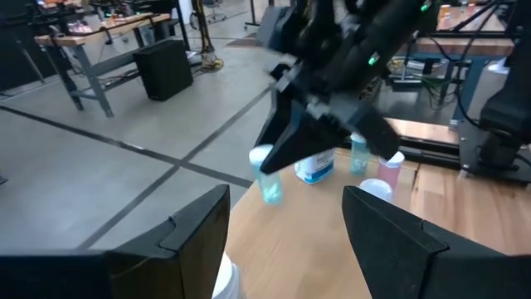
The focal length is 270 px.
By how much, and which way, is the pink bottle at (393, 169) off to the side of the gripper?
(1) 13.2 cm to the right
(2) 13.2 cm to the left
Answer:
1
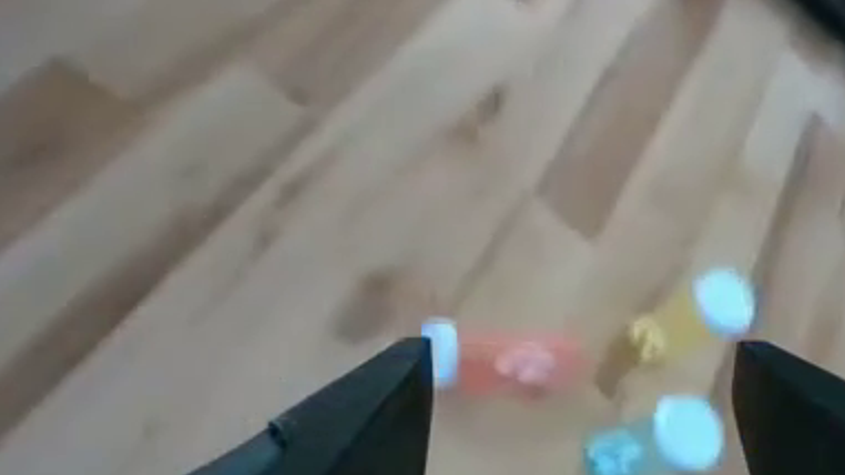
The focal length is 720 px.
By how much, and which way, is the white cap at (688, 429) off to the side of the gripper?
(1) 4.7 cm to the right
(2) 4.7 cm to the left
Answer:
1
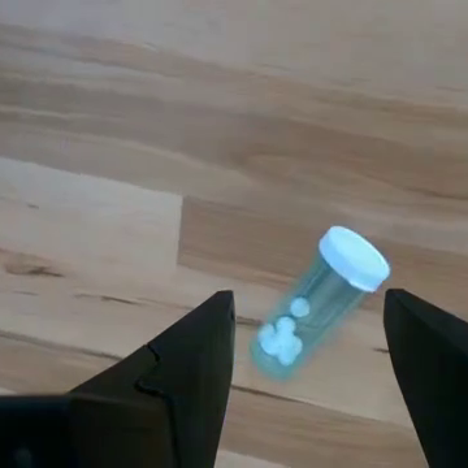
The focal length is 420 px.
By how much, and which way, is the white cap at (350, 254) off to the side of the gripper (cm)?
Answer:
1.5 cm to the right
